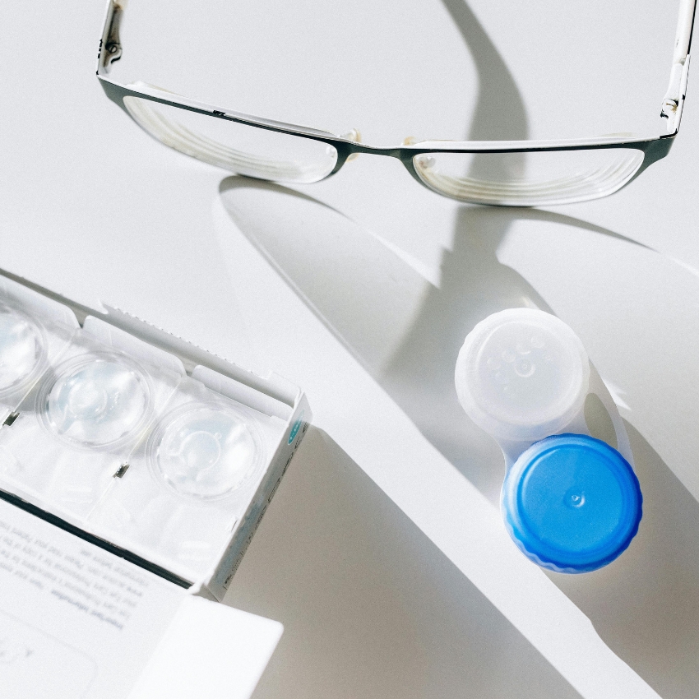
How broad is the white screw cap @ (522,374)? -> About 0.031 m across.
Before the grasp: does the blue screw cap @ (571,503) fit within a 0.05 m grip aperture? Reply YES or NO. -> YES
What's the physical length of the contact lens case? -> I'd guess 0.062 m.
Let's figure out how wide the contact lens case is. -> It measures about 0.027 m.
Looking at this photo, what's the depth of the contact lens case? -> I'd say 0.246 m.
